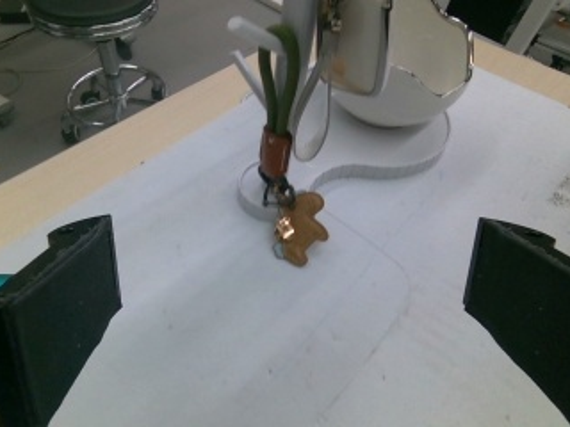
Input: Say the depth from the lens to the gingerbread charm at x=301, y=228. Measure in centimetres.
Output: Approximately 29.4 cm
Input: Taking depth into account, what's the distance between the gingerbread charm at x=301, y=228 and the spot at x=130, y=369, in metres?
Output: Approximately 0.151 m
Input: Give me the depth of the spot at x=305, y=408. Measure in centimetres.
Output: Approximately 22.9 cm
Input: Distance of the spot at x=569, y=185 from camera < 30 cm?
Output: No
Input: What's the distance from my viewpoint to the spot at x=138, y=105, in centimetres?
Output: Approximately 122.6 cm
